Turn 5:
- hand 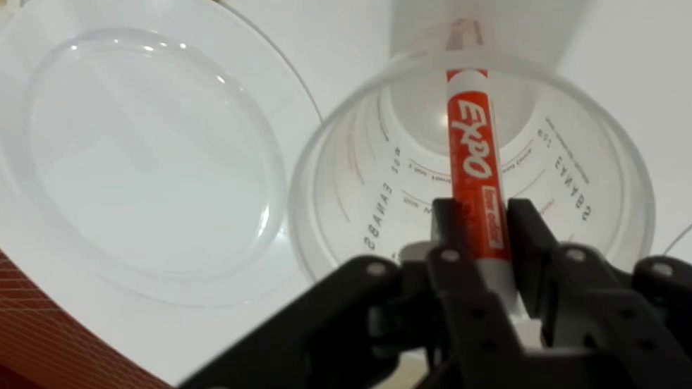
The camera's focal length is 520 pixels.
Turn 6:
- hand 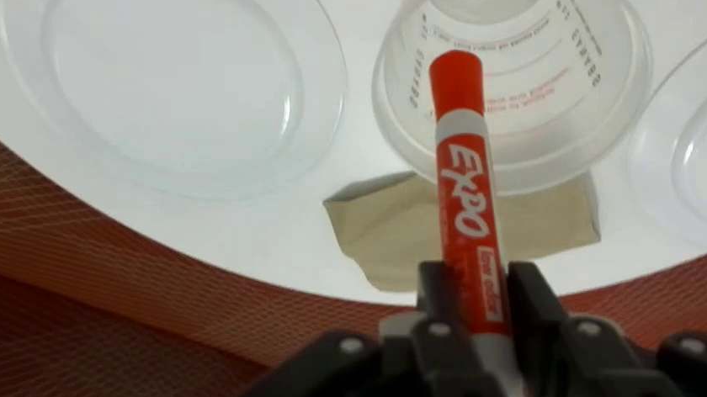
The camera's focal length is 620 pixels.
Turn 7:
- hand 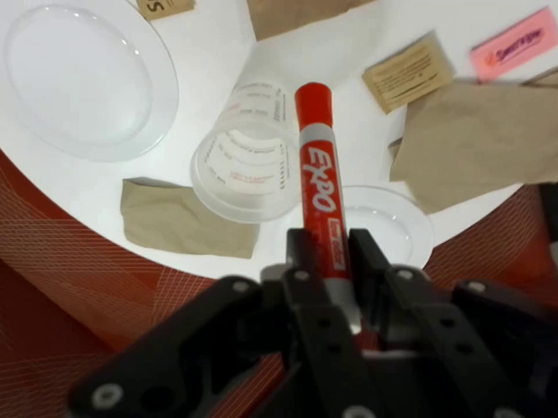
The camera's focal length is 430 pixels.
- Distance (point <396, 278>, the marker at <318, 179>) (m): 0.063
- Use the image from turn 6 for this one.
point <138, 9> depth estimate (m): 0.321
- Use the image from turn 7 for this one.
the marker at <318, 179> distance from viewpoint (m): 0.179
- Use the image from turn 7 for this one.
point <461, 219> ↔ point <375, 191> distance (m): 0.107
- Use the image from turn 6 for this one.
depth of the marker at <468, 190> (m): 0.175
